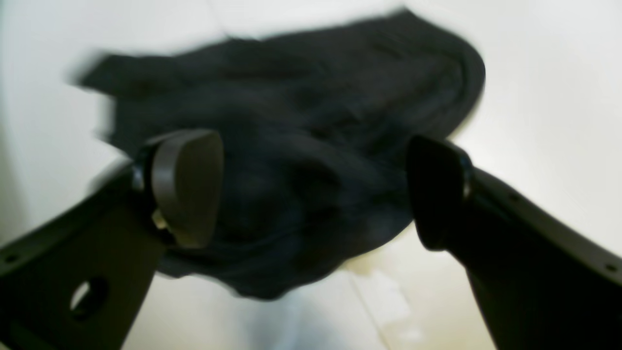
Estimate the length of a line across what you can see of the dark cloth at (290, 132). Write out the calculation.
Physical size ~ 20.4 cm
Edges: (276, 37), (312, 281)
Apparent size = sqrt((312 - 276)**2 + (281 - 37)**2) = 247 px
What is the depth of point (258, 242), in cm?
21.4
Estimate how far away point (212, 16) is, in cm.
26.7
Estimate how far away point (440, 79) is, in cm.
19.2
